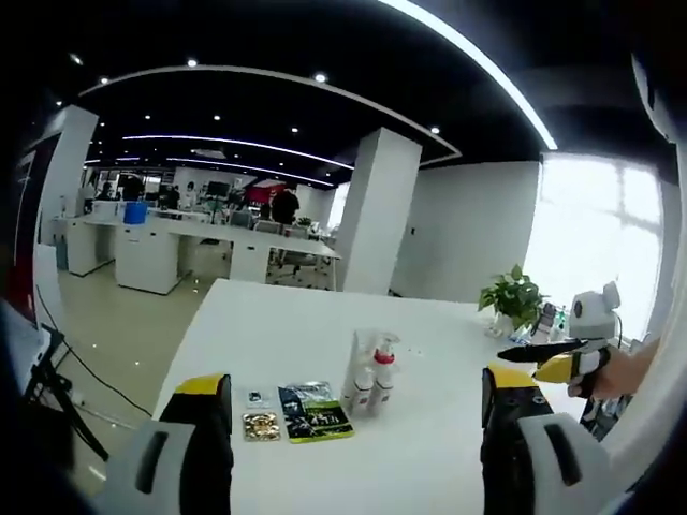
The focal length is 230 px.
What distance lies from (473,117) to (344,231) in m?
2.336

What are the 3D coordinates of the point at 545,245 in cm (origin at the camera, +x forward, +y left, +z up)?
(180.6, -210.8, 29.1)

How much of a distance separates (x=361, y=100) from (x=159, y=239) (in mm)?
2722

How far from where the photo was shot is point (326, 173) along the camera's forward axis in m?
5.343

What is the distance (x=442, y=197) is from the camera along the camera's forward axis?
3.239m

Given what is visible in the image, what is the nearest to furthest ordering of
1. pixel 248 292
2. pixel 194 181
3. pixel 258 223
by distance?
1. pixel 248 292
2. pixel 258 223
3. pixel 194 181

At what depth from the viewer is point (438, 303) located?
1403 millimetres

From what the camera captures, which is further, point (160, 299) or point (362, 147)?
point (362, 147)

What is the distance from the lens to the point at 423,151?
3.291 meters

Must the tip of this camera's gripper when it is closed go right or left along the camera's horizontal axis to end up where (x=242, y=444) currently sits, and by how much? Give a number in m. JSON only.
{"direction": "left", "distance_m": 0.173}

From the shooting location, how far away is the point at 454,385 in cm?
53.1

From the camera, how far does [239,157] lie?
460.2 cm

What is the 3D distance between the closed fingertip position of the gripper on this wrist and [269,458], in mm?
289

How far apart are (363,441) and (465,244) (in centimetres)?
296.4

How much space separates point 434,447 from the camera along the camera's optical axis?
12.24 inches

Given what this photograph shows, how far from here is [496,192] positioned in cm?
238.2

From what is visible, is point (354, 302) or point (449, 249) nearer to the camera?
point (354, 302)

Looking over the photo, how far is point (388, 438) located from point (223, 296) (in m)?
0.738

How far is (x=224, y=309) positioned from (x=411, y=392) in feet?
2.066

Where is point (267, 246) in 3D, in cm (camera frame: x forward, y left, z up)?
(217.7, 86.7, 25.8)

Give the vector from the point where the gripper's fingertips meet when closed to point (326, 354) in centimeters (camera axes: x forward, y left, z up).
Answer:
(46.3, 7.0, -17.5)

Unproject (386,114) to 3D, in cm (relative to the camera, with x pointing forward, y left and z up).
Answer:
(245.2, -44.4, 208.3)

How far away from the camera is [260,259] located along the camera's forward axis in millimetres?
2167

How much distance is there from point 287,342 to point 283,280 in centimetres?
278.8

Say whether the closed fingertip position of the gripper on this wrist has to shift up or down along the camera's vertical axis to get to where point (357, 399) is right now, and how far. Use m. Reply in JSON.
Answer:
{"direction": "down", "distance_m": 0.182}

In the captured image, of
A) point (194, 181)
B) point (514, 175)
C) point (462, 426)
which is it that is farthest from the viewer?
point (194, 181)

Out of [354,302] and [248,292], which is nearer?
[248,292]
